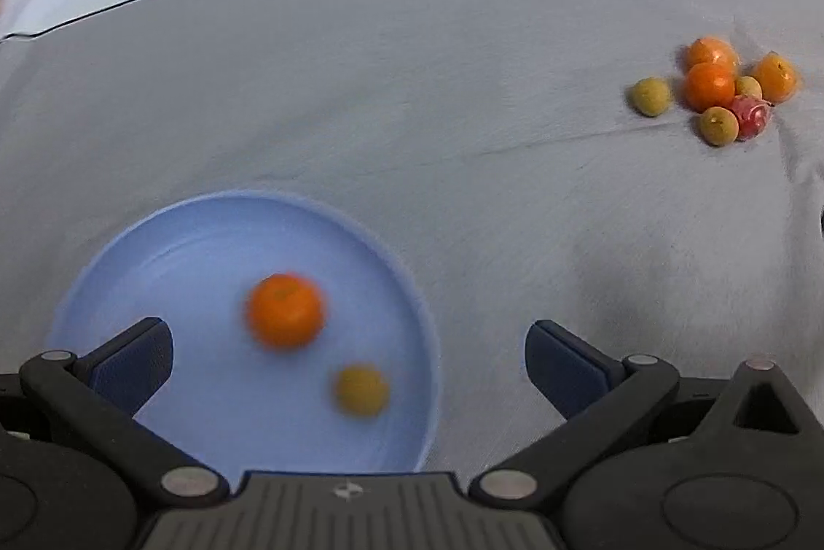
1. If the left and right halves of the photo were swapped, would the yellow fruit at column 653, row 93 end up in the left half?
Yes.
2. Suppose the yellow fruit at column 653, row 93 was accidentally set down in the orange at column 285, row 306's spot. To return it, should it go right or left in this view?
Right.
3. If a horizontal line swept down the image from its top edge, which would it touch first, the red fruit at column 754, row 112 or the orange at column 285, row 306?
The red fruit.
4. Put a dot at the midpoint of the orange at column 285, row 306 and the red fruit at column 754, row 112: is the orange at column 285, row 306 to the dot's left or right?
Left.
